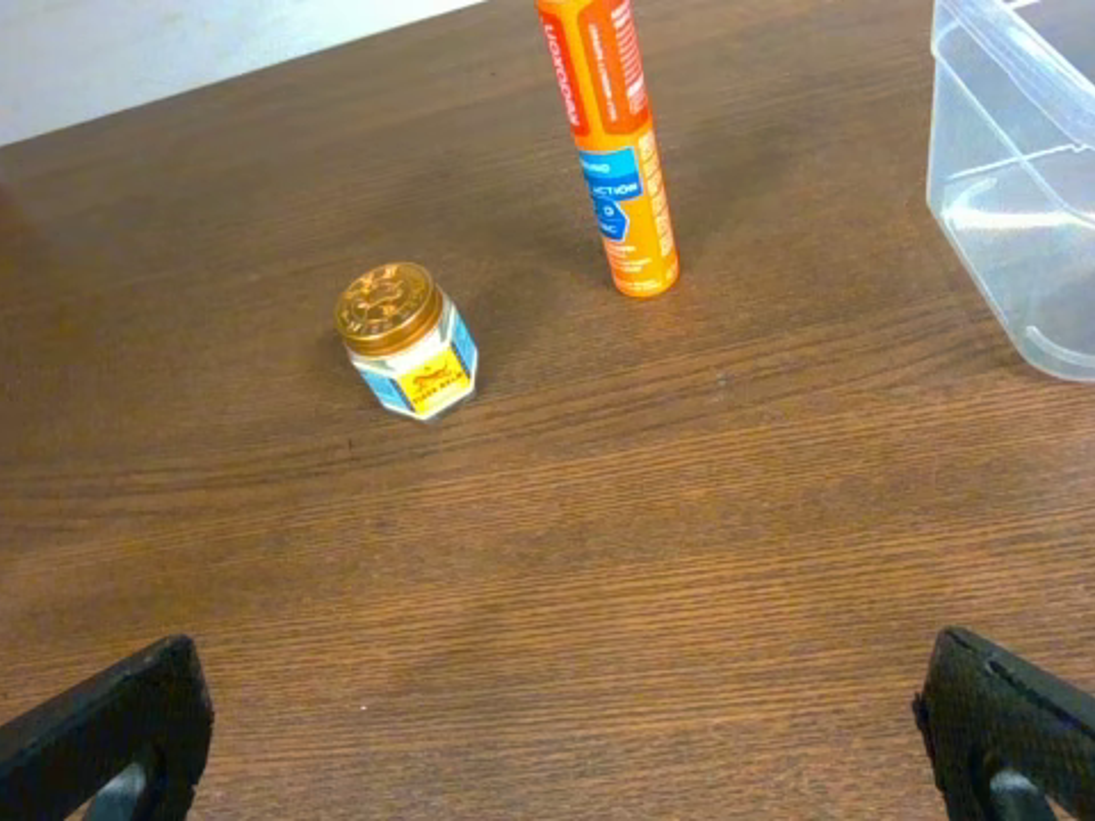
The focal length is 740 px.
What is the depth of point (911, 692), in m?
0.191
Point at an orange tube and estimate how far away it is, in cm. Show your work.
Pixel: (610, 147)
Endpoints: (577, 152), (652, 134)
Size in the image = √((652 − 577)² + (152 − 134)²) = 77 px
Physical size ≈ 2.7 cm
Distance from the camera = focal length × physical size ÷ size in the image = 740 × 2.7 ÷ 77 = 25.9 cm
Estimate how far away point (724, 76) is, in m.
0.395
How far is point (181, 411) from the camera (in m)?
0.339
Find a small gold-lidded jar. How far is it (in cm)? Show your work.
Pixel: (404, 343)
Endpoints: (366, 274), (449, 408)
Size in the image = √((449 − 366)² + (408 − 274)²) = 158 px
Physical size ≈ 5.9 cm
Distance from the camera = focal length × physical size ÷ size in the image = 740 × 5.9 ÷ 158 = 27.6 cm
